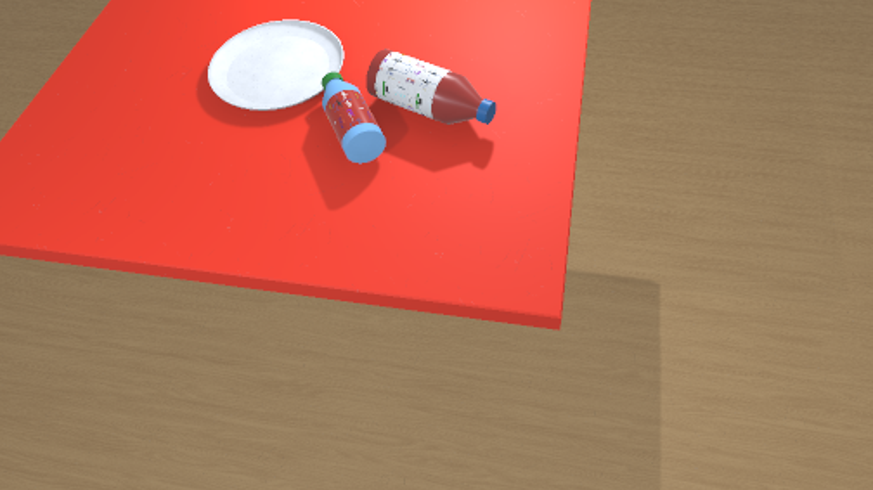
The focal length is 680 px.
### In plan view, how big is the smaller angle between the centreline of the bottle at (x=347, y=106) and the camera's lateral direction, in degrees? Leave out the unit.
67

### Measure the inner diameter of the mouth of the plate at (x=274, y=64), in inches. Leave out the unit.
7.6

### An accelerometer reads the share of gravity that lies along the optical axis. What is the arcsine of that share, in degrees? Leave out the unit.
54

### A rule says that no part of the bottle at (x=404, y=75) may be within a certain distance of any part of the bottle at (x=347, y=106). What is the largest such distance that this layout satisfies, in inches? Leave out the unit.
0.4

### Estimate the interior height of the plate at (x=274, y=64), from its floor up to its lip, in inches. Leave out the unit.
0.5

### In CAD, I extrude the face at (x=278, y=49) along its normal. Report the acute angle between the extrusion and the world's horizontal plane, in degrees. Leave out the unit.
90

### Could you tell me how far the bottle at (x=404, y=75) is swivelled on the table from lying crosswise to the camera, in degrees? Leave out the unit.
31

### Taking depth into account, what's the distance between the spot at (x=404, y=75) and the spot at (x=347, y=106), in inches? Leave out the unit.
3.4

